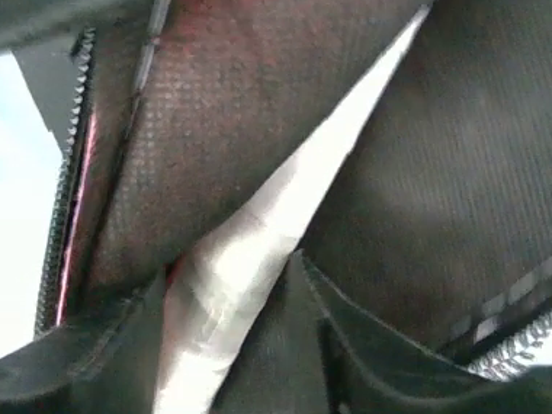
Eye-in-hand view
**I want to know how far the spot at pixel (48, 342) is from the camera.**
0.088 metres.

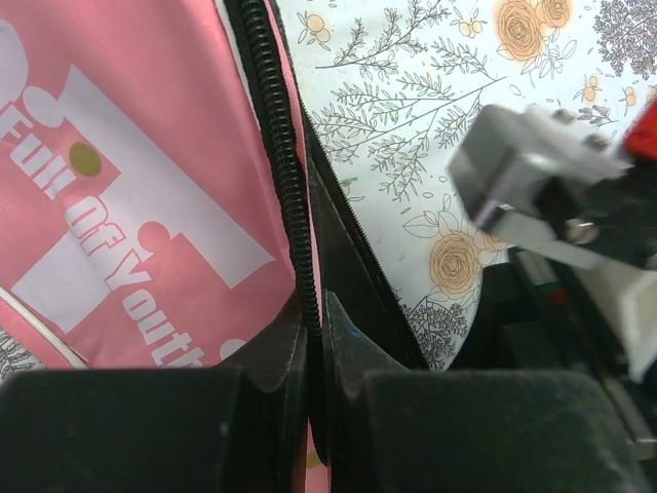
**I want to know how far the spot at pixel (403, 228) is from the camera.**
0.241 metres.

